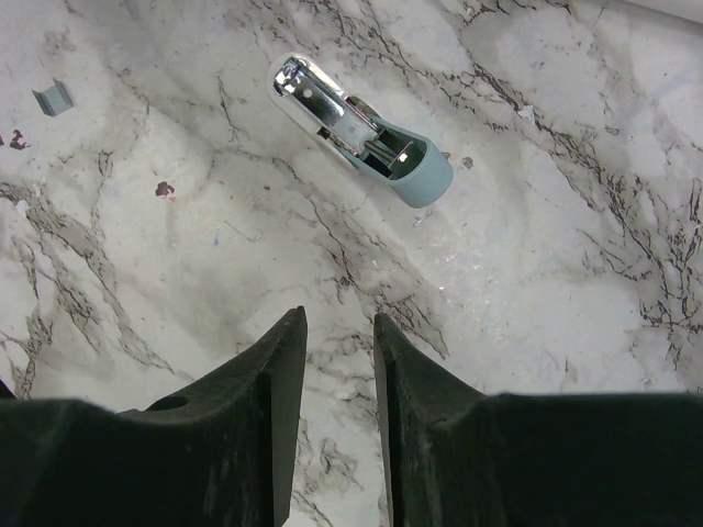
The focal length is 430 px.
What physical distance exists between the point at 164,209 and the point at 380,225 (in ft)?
0.369

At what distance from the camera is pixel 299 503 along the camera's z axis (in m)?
0.242

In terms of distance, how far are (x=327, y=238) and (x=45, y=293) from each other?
155 mm

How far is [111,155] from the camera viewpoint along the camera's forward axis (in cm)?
21.9

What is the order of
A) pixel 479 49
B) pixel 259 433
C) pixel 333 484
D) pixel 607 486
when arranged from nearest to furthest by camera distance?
1. pixel 607 486
2. pixel 259 433
3. pixel 479 49
4. pixel 333 484

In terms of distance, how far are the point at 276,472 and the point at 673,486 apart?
0.293 ft

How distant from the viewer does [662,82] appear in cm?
21.0

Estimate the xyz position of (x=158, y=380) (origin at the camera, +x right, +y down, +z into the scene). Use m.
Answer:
(-0.107, 0.062, 0.234)

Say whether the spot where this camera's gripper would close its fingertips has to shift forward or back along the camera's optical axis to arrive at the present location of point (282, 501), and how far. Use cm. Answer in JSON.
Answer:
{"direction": "back", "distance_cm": 3.8}

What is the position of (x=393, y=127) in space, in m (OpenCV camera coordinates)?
(0.016, -0.058, 0.181)

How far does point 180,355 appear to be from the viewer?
0.762 ft

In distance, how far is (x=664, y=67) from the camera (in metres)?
0.209

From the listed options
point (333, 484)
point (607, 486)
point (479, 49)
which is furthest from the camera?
point (333, 484)

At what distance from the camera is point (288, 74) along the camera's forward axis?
0.694 feet

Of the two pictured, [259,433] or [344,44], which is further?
[344,44]

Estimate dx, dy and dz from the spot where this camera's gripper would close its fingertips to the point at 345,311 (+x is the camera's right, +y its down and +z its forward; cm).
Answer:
(0.1, 0.4, 7.8)

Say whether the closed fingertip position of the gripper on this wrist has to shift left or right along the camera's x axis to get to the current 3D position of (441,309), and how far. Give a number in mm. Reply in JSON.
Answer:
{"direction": "right", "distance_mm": 51}

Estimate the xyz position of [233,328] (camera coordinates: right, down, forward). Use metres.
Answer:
(-0.065, 0.033, 0.230)

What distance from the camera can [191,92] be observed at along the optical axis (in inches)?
8.45

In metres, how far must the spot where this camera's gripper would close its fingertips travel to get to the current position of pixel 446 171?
0.067

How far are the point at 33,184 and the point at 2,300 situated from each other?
65 millimetres

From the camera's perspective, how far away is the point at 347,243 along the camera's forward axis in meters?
0.223

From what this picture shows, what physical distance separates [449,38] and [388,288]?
0.417ft

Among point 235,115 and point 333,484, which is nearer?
point 235,115

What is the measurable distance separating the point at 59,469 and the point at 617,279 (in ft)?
0.814

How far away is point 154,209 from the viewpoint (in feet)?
0.730

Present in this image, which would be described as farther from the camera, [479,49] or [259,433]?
[479,49]
